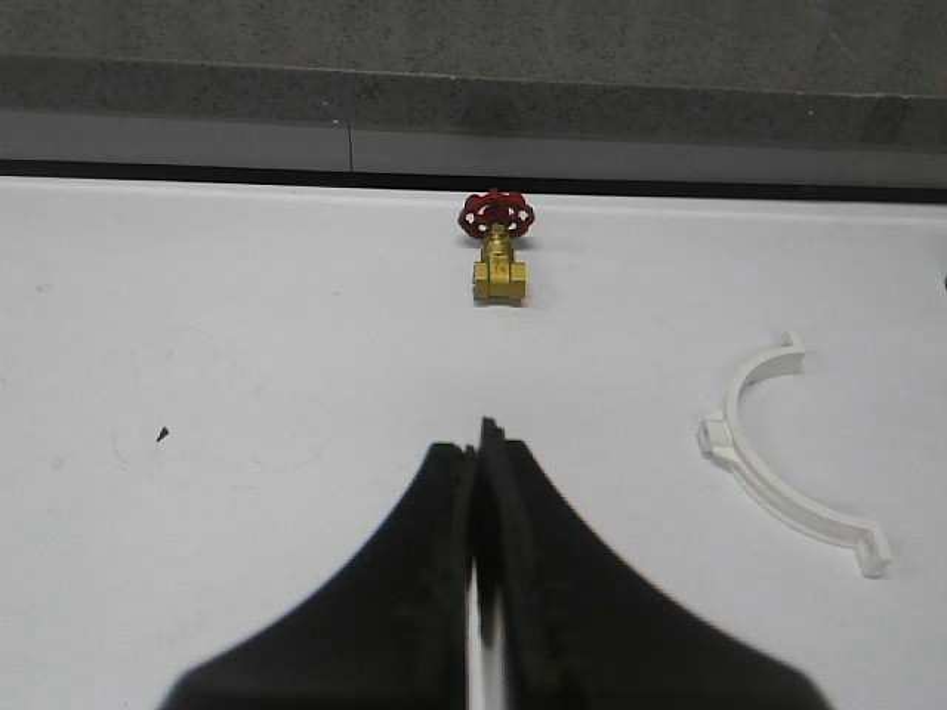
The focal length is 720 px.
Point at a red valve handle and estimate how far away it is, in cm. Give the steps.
Position in the image: (494, 207)
Opposite edges: (460, 214), (532, 211)
Size in pixels = sqrt((532 - 460)^2 + (214 - 211)^2) = 72 px
Real size: about 5.0 cm
Distance from the camera = focal length * real size / size in pixels = 720 * 5.0 / 72 = 50.0 cm
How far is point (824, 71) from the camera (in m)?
0.514
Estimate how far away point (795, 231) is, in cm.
54.7
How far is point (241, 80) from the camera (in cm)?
48.8
